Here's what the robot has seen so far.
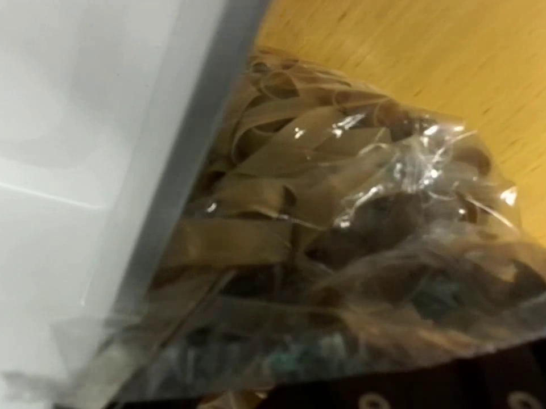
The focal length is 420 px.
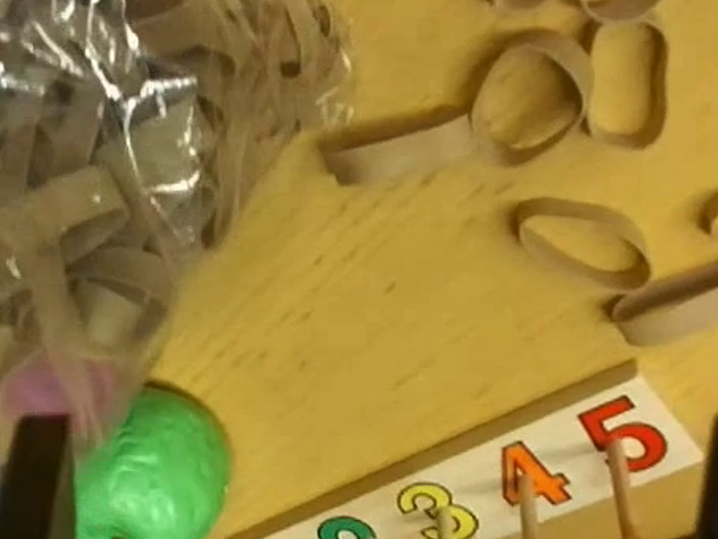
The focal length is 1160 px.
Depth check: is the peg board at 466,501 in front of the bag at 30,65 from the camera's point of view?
nope
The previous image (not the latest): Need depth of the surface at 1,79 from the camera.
Looks like 21.5 cm.
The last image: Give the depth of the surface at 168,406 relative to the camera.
I'd say 49.1 cm.
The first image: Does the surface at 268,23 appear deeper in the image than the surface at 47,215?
nope
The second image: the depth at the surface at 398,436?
I'd say 51.7 cm.
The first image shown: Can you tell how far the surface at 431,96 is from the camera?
The depth is 23.5 cm.
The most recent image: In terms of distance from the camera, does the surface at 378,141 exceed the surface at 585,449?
nope
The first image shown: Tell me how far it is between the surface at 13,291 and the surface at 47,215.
My estimate is 5.3 cm.
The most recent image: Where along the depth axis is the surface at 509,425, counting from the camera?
About 50.1 cm.
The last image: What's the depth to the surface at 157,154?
Roughly 28.2 cm.
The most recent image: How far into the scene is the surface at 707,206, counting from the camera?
43.6 cm, roughly.
